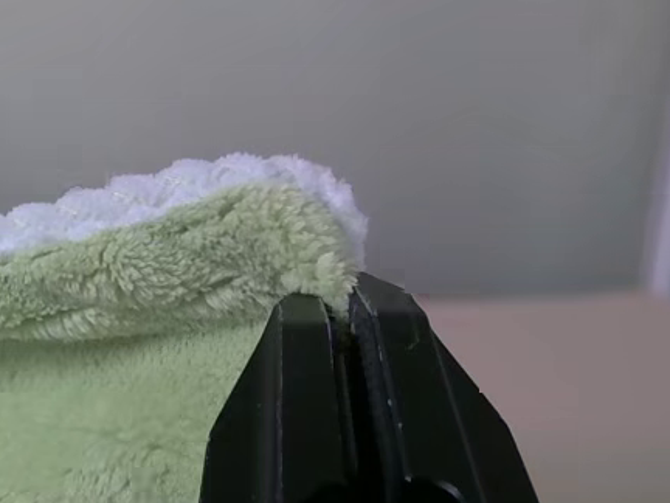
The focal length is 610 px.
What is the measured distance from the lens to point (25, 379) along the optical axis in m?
0.111

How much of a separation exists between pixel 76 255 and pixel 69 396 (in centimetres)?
2.9

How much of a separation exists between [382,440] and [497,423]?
0.043 ft

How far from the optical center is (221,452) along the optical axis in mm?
64

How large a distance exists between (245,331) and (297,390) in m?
0.036

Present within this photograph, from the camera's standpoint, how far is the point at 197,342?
10.5cm

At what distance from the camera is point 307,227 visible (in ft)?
0.303

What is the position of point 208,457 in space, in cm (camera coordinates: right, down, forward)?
(-1.4, 2.2, 6.4)

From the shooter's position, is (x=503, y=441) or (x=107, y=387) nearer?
(x=503, y=441)

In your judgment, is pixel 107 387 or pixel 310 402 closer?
pixel 310 402

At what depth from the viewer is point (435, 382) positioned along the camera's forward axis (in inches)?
2.76

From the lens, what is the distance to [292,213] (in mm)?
93

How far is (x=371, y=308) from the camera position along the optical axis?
0.262ft

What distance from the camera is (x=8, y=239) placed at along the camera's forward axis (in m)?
0.103

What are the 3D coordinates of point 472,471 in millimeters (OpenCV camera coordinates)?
(14, 22, 63)

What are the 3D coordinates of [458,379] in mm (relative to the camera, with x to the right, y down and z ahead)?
(14, 15, 72)

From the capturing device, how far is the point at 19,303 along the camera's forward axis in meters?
0.102

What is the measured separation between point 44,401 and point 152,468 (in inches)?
1.08

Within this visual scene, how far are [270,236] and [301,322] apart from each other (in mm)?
19

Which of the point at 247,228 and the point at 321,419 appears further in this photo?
the point at 247,228

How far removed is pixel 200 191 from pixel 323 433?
0.050 meters
